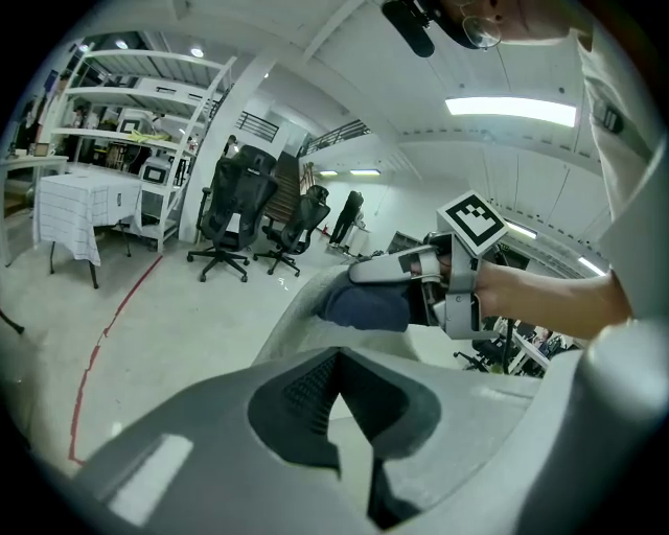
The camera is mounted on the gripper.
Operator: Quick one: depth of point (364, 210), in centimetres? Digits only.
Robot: 430.8
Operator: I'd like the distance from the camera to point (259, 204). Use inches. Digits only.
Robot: 46.9
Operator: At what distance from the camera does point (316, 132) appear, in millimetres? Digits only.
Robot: 5677
